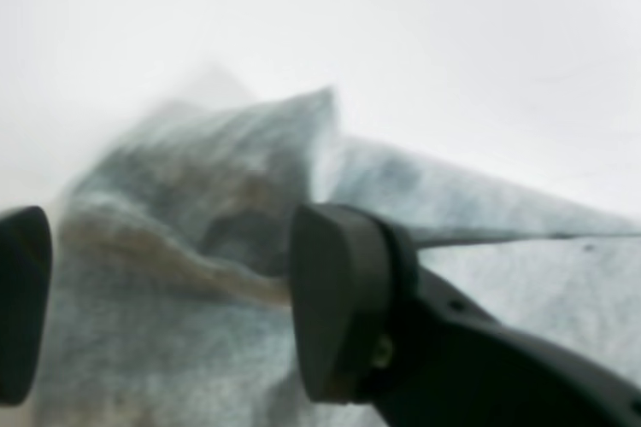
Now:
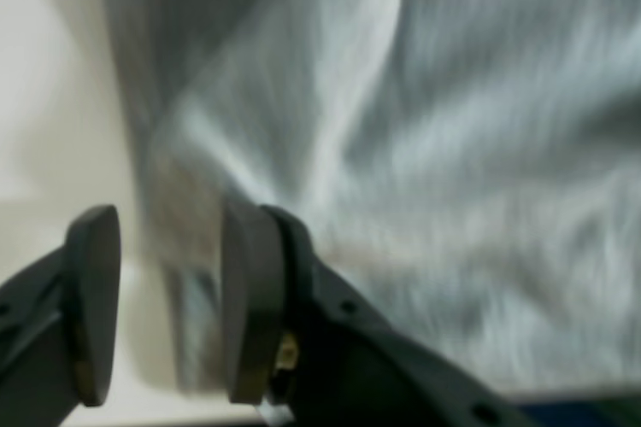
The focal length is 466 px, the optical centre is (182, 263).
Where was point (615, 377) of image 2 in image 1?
out of view
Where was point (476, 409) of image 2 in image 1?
on the gripper
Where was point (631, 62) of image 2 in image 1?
out of view
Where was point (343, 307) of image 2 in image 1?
on the gripper
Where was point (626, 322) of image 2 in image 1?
out of view
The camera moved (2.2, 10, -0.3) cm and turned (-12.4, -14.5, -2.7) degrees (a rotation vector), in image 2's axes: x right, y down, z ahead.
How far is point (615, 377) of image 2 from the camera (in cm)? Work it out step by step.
Same point in image 1: out of view, so can't triangulate
Depth ≈ 17.8 cm
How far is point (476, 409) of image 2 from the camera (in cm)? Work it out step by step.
Same point in image 1: it moves with the camera, so can't triangulate
Depth ≈ 6.2 cm
